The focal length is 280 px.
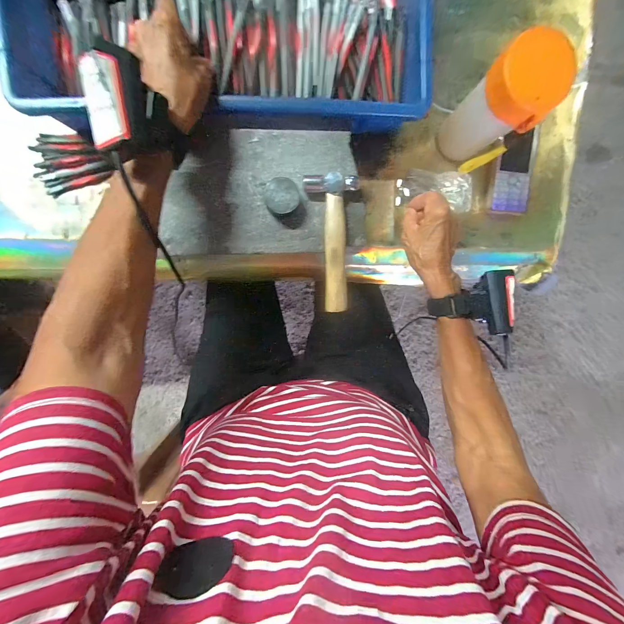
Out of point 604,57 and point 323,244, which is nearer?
point 323,244

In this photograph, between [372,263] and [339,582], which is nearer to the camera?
[339,582]

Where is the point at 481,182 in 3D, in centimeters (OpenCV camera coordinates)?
(23.7, -18.1, 39.1)

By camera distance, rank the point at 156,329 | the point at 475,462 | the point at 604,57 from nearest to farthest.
the point at 475,462 → the point at 156,329 → the point at 604,57

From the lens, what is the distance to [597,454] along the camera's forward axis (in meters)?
1.106

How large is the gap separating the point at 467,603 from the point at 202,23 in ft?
1.663

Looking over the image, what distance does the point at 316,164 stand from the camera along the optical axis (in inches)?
12.39

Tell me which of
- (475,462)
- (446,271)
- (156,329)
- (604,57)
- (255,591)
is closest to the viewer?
(255,591)

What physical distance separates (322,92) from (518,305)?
3.435 ft

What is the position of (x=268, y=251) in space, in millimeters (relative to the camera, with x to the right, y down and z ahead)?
(-50, -70, 324)

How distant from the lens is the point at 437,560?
172 mm

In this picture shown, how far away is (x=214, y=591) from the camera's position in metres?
0.146

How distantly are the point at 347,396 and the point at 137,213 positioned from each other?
0.291 m

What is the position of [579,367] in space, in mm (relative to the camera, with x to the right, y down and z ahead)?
(1013, 209, 1061)

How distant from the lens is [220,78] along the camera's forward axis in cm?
30.2

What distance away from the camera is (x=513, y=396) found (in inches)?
41.64

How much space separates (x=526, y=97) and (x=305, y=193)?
22.4cm

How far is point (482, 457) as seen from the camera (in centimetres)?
28.9

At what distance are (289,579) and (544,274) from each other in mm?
501

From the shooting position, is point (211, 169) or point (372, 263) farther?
point (372, 263)

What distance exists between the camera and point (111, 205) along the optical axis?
0.212m

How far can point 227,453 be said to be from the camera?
23.4 centimetres

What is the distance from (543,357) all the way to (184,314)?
1292 mm
